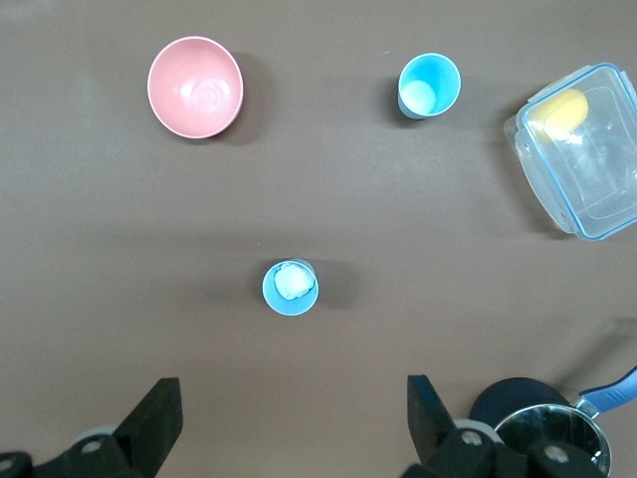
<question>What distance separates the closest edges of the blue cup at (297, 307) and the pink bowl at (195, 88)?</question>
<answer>21.2 centimetres.</answer>
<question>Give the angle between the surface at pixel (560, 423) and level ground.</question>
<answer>12 degrees.</answer>
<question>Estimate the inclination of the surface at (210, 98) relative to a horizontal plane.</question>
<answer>1 degree.</answer>
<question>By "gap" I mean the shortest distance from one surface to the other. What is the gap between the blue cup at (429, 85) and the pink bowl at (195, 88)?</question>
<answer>21.6 centimetres.</answer>
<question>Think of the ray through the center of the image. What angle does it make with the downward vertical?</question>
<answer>8 degrees.</answer>
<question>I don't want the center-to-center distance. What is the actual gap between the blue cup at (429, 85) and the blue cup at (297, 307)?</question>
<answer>25.2 centimetres.</answer>
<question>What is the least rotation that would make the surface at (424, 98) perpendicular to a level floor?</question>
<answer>88 degrees.</answer>
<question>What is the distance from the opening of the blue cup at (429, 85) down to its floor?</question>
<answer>7.3 centimetres.</answer>
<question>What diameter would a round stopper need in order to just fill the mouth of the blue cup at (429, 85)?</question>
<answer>6.7 centimetres.</answer>
